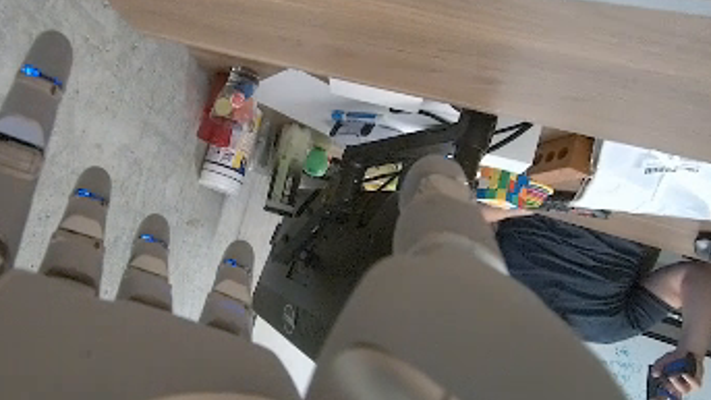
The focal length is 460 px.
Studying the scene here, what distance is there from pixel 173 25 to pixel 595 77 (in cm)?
49.5

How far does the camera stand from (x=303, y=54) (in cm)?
59.9

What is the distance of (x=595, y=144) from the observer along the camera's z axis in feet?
2.547

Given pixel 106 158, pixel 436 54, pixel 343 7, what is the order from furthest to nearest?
pixel 106 158 → pixel 436 54 → pixel 343 7

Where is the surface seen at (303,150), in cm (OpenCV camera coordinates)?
(-14.0, -11.8, 117.4)

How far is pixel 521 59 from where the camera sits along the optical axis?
0.499 meters

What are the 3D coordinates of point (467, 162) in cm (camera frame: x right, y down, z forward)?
(14.2, -4.8, 69.3)

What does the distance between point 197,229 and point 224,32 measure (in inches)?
28.17

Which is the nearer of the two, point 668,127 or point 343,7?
point 343,7

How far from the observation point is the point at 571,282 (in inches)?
64.39

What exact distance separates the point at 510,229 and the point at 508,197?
2.883 feet

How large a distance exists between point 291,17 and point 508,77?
0.238m

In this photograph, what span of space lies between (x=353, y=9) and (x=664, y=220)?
915 mm

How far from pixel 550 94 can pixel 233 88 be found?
0.543 meters

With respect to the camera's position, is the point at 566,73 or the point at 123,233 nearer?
the point at 566,73

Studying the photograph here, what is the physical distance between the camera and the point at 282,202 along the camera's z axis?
1.137 m

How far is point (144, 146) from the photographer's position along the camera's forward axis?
2.604 feet

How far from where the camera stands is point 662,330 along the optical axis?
2.039 meters

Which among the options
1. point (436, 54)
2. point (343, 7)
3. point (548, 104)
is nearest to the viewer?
point (343, 7)

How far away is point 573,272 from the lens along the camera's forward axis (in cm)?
162.8

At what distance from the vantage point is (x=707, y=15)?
15.47 inches

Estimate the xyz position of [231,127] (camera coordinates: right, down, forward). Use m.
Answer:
(-0.283, -0.152, 0.999)

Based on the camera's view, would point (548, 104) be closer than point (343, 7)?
No
